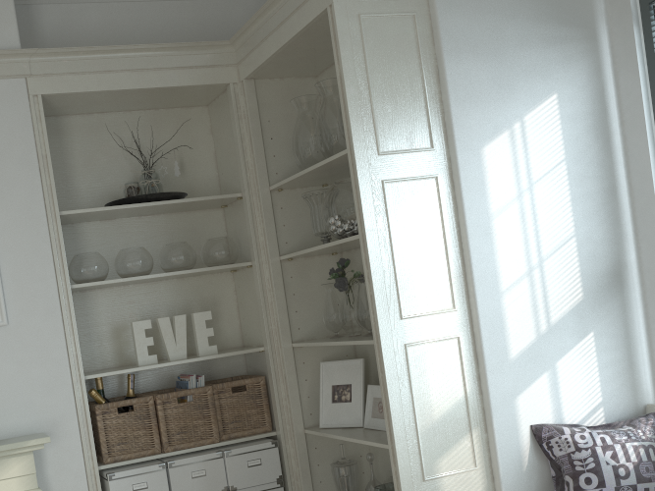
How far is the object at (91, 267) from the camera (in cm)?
400.9
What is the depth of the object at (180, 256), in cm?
414.1
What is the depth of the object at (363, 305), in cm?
371.6
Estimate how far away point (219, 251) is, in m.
4.138
